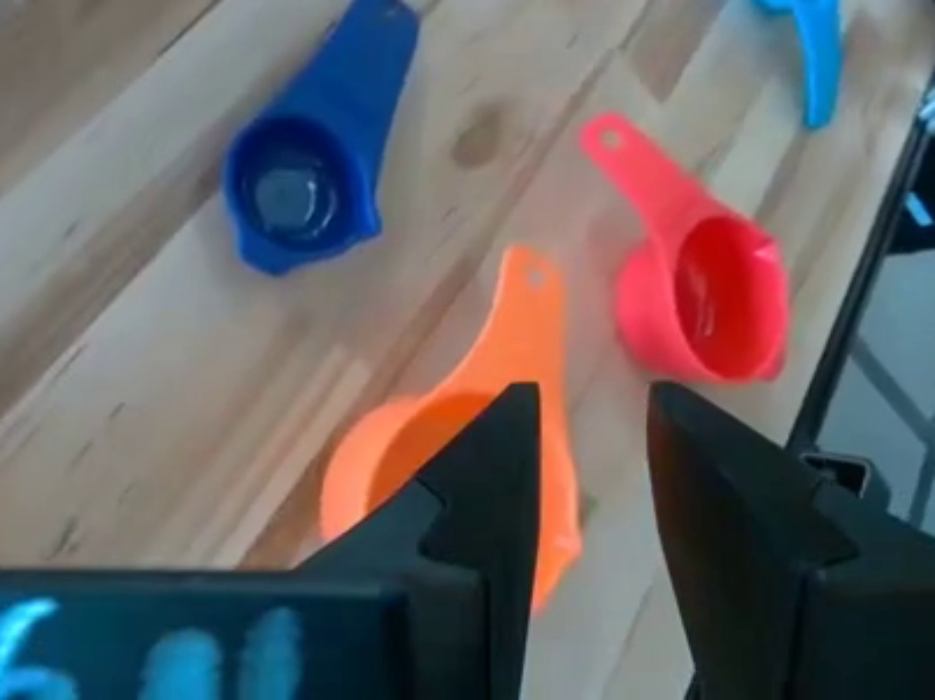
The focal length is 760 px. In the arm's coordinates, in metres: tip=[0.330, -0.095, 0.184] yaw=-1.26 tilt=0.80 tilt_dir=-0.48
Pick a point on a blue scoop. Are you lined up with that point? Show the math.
Blue scoop: at (303, 163)
Going straight down, the gripper lands at: (241, 423)
Gap right in the image ≈ 0.013 m
Gap up in the image ≈ 0.095 m
Image right, in the arm's axes = (cos(yaw), sin(yaw)) = (cos(-1.26), sin(-1.26)) = (0.306, -0.952)
Image up, in the arm's axes = (-sin(yaw), cos(yaw)) = (0.952, 0.306)
Move = gap right · image right + gap up · image up = 0.013 · (0.306, -0.952) + 0.095 · (0.952, 0.306) = (0.094, 0.017) m
Goal = tip + move = (0.330, -0.095) + (0.094, 0.017) = (0.424, -0.078) m
Distance to move = √(0.094² + 0.017²) = 0.096 m
Lined up (within 0.02 m)? 0.096 ≥ 0.02, so no
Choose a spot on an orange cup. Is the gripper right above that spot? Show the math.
Orange cup: at (405, 431)
Going straight down, the gripper lands at: (241, 423)
Gap right in the image ≈ 0.039 m
Gap up in the image ≈ -0.002 m
Image right, in the arm's axes = (cos(yaw), sin(yaw)) = (cos(-1.26), sin(-1.26)) = (0.306, -0.952)
Image up, in the arm's axes = (-sin(yaw), cos(yaw)) = (0.952, 0.306)
Move = gap right · image right + gap up · image up = 0.039 · (0.306, -0.952) + (-0.002) · (0.952, 0.306) = (0.010, -0.038) m
Goal = tip + move = (0.330, -0.095) + (0.010, -0.038) = (0.340, -0.133) m
Distance to move = √(0.010² + (-0.038)²) = 0.039 m
Lined up (within 0.02 m)? 0.039 ≥ 0.02, so no
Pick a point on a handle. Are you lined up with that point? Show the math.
Handle: at (664, 191)
Going straight down, the gripper lands at: (241, 423)
Gap right in the image ≈ 0.163 m
Gap up in the image ≈ 0.102 m
Image right, in the arm's axes = (cos(yaw), sin(yaw)) = (cos(-1.26), sin(-1.26)) = (0.306, -0.952)
Image up, in the arm's axes = (-sin(yaw), cos(yaw)) = (0.952, 0.306)
Move = gap right · image right + gap up · image up = 0.163 · (0.306, -0.952) + 0.102 · (0.952, 0.306) = (0.147, -0.124) m
Goal = tip + move = (0.330, -0.095) + (0.147, -0.124) = (0.477, -0.219) m
Distance to move = √(0.147² + (-0.124)²) = 0.192 m
Lined up (within 0.02 m)? 0.192 ≥ 0.02, so no
